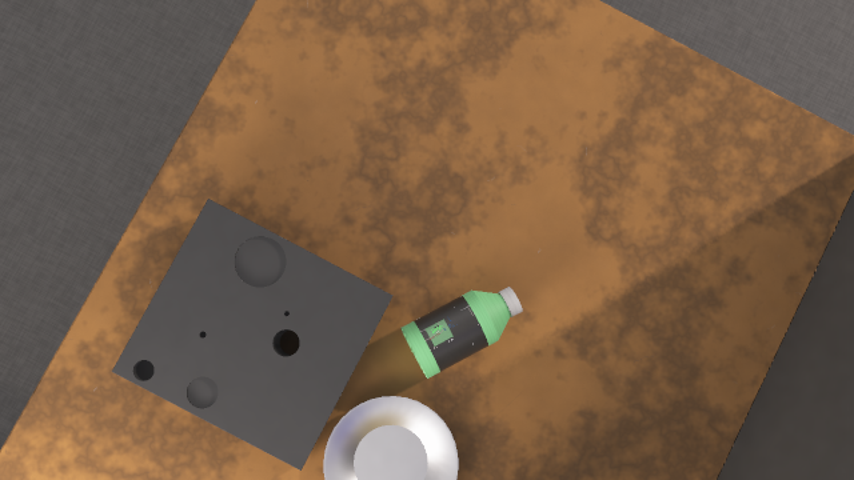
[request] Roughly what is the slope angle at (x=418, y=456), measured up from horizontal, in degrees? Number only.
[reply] 0
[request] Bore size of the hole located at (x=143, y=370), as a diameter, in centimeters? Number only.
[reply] 2.1
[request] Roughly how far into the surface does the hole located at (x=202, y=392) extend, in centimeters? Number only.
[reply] 0.4
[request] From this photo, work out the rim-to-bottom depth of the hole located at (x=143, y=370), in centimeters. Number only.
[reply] 1.4
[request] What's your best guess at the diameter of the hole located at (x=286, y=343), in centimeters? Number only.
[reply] 2.7
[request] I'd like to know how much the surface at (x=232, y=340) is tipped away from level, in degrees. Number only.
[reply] 0
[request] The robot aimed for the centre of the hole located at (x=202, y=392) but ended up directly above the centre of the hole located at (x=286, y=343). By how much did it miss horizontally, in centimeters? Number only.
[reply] 9.4
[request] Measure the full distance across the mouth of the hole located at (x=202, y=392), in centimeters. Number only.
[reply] 3.1
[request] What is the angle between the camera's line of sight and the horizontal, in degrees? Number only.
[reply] 83
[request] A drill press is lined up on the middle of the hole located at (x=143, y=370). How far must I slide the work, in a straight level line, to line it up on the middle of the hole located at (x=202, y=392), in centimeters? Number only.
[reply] 6.1
